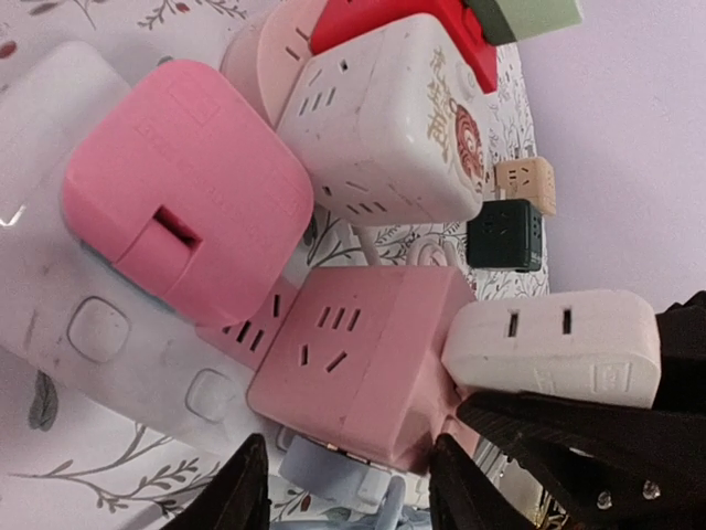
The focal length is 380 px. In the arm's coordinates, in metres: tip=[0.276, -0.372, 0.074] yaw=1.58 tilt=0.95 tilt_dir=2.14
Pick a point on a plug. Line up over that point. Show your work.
Plug: at (552, 341)
Going straight down, the gripper lands at: (351, 454)
Error right in the image ≈ 0.011 m
Error up in the image ≈ 0.035 m
Image right, in the arm's axes = (cos(yaw), sin(yaw)) = (cos(1.58), sin(1.58)) = (-0.009, 1.000)
Image up, in the arm's axes = (-sin(yaw), cos(yaw)) = (-1.000, -0.009)
Move = error right * image right + error up * image up = 0.011 * (-0.009, 1.000) + 0.035 * (-1.000, -0.009) = (-0.035, 0.011) m
Goal = tip + move = (0.276, -0.372) + (-0.035, 0.011) = (0.241, -0.361) m
Length of the move = sqrt((-0.035)^2 + 0.011^2) = 0.037 m
Lined up already (within 0.02 m)? 0.037 >= 0.02, so no
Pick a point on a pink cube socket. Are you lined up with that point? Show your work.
Pink cube socket: at (363, 354)
Going straight down, the gripper lands at: (351, 454)
Error right in the image ≈ 0.008 m
Error up in the image ≈ 0.027 m
Image right, in the arm's axes = (cos(yaw), sin(yaw)) = (cos(1.58), sin(1.58)) = (-0.009, 1.000)
Image up, in the arm's axes = (-sin(yaw), cos(yaw)) = (-1.000, -0.009)
Move = error right * image right + error up * image up = 0.008 * (-0.009, 1.000) + 0.027 * (-1.000, -0.009) = (-0.027, 0.008) m
Goal = tip + move = (0.276, -0.372) + (-0.027, 0.008) = (0.249, -0.364) m
Length of the move = sqrt((-0.027)^2 + 0.008^2) = 0.028 m
Lined up (within 0.02 m)? 0.028 >= 0.02, so no
